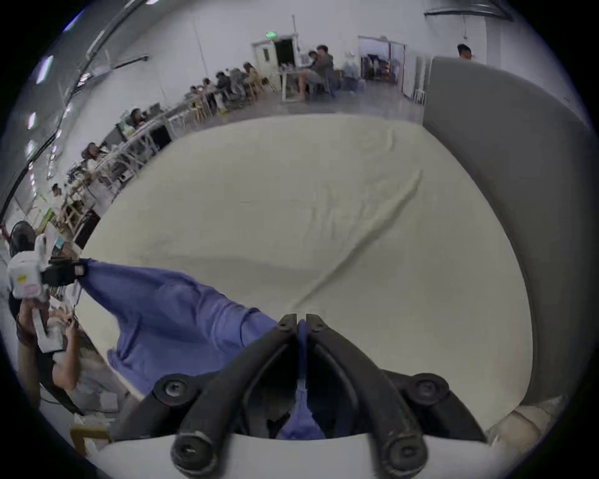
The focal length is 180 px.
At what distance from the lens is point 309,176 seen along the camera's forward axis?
52.6 cm

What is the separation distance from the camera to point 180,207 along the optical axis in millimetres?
520

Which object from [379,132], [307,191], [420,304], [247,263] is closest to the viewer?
[420,304]

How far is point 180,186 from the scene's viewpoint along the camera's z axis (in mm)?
615

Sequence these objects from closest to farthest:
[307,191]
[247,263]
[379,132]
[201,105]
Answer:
[247,263], [307,191], [379,132], [201,105]

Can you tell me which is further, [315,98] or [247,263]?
[315,98]

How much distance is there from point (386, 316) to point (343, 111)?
3437 millimetres

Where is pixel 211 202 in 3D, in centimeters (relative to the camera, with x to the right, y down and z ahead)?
(-27.7, -11.8, 50.9)

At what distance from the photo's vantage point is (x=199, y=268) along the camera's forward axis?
36.9 centimetres

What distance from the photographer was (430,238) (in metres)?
0.350

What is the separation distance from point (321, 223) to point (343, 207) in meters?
0.079

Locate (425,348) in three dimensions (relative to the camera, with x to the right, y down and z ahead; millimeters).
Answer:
(223, 192, 220)

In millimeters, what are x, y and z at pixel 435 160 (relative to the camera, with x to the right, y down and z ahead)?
(575, -336, 553)

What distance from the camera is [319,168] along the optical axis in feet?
1.795

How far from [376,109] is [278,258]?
3.987 m

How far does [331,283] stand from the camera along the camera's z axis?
1.052 feet

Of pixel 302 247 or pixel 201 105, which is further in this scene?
pixel 201 105

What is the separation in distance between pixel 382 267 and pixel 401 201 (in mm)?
221

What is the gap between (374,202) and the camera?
0.433 meters

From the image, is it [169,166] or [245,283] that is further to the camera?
[169,166]

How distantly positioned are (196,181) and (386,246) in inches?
27.31

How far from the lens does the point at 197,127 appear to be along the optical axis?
3.188 m

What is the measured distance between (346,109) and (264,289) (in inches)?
143.63
